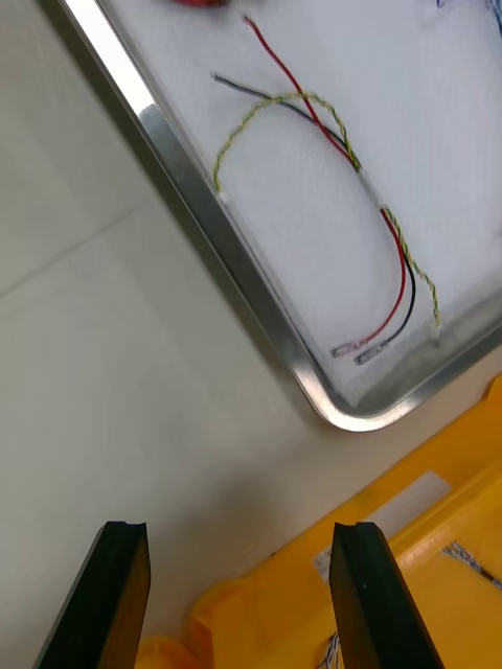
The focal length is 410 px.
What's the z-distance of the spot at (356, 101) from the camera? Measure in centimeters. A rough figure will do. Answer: 22 centimeters
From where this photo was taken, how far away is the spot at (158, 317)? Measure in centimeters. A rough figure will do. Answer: 22 centimeters
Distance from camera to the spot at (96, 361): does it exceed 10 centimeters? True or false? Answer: True
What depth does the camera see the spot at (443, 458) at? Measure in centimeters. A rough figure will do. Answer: 26 centimeters
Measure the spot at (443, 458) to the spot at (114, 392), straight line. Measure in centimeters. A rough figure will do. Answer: 20 centimeters
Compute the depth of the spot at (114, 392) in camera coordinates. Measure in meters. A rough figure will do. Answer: 0.22 meters
